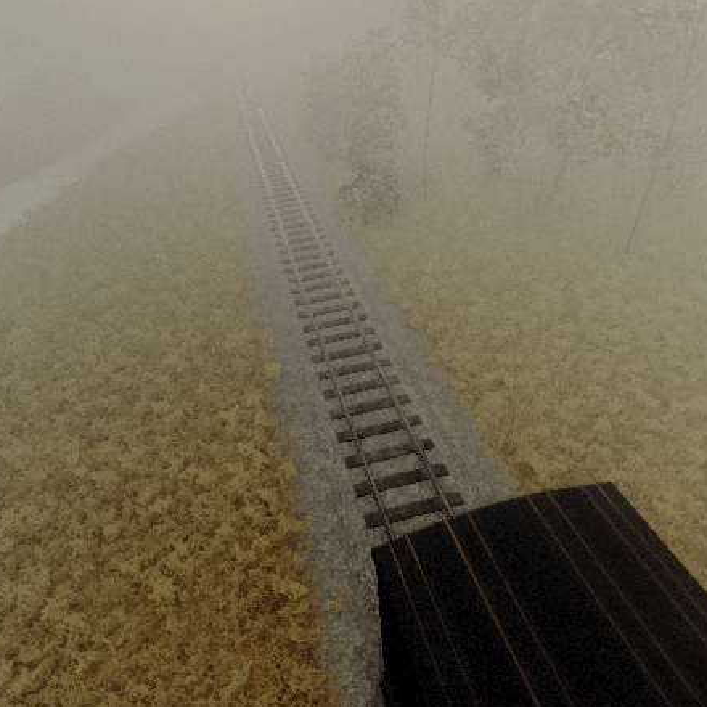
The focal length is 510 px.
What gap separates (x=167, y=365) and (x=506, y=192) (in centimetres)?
2148

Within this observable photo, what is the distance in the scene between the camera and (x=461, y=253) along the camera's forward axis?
24452 mm

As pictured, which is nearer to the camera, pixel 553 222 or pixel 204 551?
pixel 204 551

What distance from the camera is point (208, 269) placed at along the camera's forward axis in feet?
83.2

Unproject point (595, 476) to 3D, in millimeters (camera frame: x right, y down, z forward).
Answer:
(6092, 3135, 13034)

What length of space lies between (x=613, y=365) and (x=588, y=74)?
14.8 meters

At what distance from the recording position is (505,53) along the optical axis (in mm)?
25025

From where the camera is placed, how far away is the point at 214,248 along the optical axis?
27.0 metres

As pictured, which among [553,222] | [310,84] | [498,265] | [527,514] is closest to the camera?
[527,514]

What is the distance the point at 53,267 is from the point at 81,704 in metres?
22.7

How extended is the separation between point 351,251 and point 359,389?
10.4 meters

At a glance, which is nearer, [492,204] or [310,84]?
[492,204]

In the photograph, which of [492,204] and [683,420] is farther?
[492,204]

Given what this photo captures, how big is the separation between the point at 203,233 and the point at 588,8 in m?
20.3

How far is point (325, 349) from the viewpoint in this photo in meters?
17.9

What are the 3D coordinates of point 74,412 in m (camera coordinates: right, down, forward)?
(-9.77, 2.08, 17.60)

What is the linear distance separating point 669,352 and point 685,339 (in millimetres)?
1214

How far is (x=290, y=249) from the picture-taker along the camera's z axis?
24.6 metres

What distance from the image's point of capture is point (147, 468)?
1488 centimetres

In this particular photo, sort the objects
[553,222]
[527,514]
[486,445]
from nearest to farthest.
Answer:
[527,514], [486,445], [553,222]

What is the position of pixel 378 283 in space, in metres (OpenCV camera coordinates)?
(1.02, -2.93, 22.20)
